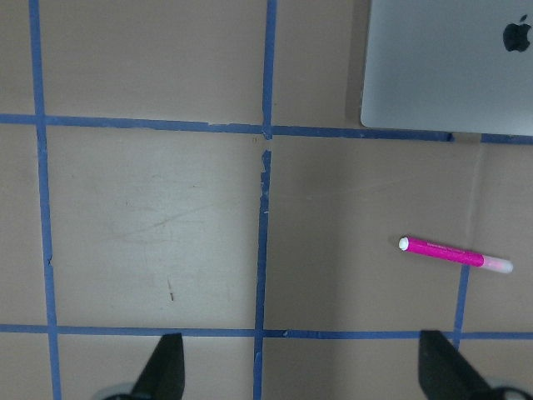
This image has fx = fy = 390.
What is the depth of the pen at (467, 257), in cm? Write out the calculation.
Physical size ≈ 14.3 cm
Edge pixels: (398, 241), (512, 268)
Apparent size = √((512 − 398)² + (268 − 241)²) = 117 px
Depth = focal length × physical size ÷ apparent size = 390 × 14.3 ÷ 117 = 47.7 cm
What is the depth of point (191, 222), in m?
0.432
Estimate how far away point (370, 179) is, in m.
0.430
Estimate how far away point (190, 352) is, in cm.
46.2
